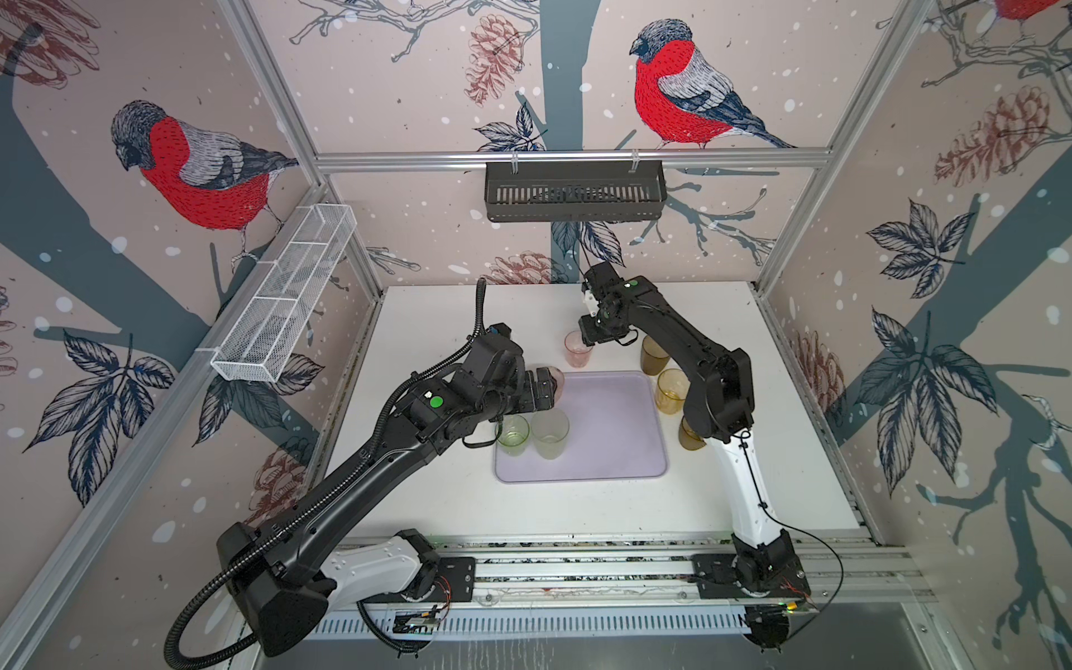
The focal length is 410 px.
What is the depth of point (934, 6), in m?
0.708
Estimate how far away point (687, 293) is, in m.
1.228
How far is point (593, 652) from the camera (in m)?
0.682
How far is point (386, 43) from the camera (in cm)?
79.0
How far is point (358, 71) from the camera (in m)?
0.826
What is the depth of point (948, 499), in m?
0.678
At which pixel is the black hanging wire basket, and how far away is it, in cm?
(534, 192), 107.5 cm
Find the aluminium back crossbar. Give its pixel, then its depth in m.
(813, 158), 0.926 m
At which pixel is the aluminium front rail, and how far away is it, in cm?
(863, 570), 76.7 cm
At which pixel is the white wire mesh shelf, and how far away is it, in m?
(256, 349), 0.704 m
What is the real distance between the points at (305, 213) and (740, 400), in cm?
93.7
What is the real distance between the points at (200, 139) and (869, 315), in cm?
127.5
